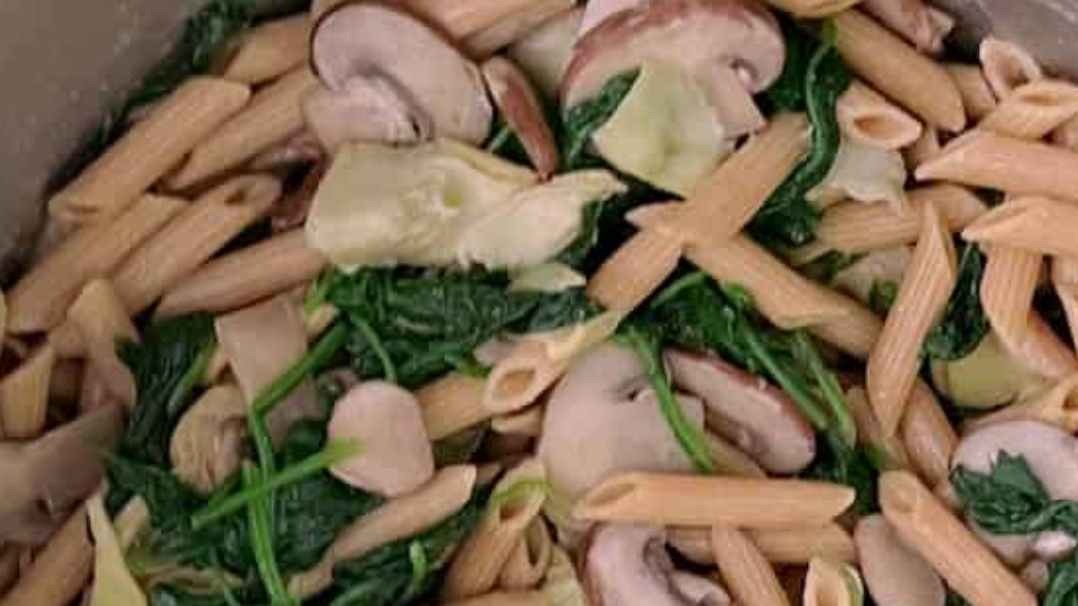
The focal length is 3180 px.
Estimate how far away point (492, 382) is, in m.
0.571
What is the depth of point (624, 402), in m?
0.577
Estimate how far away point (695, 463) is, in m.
0.580
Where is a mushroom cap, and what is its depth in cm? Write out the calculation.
Position in the image: (679, 40)
Opposite edges: (567, 61), (778, 24)
Span in the image = sqrt((778 - 567)^2 + (61 - 24)^2) = 214 px
True span ≈ 3.7 cm
Depth = focal length * true span / span in the image = 3180 * 3.7 / 214 = 55.0 cm
